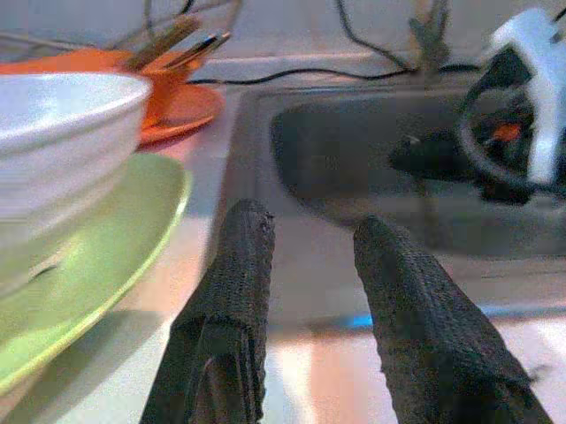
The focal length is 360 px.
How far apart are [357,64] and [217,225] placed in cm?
42.6

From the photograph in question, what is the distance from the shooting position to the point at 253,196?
21.1 centimetres

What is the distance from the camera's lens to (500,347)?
58 mm

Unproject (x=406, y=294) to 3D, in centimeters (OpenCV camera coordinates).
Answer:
(2.4, 1.6, 6.8)

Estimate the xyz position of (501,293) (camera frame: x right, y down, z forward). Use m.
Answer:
(0.083, 0.032, 0.133)

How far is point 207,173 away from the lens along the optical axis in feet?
0.808

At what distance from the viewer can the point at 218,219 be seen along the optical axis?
0.618 ft

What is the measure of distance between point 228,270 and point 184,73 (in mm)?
286

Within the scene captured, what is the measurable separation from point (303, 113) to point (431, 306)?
1.306 feet

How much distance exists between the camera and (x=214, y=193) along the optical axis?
0.217 meters

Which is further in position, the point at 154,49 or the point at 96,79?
the point at 154,49

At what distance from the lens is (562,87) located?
18.6cm

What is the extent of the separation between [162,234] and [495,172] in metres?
0.174

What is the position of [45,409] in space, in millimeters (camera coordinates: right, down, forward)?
(-70, 59, 103)

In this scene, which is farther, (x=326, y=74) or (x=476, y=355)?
(x=326, y=74)

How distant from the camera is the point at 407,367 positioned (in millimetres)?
65

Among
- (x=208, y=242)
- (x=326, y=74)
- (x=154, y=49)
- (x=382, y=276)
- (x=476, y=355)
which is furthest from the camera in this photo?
(x=326, y=74)

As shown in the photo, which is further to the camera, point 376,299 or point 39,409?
point 39,409

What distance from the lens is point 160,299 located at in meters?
0.140

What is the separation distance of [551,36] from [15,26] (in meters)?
0.595

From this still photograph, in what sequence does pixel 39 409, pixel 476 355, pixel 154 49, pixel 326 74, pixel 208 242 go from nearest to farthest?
pixel 476 355 < pixel 39 409 < pixel 208 242 < pixel 154 49 < pixel 326 74

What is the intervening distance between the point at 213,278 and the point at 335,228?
0.116 meters

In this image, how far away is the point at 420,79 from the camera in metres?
0.495
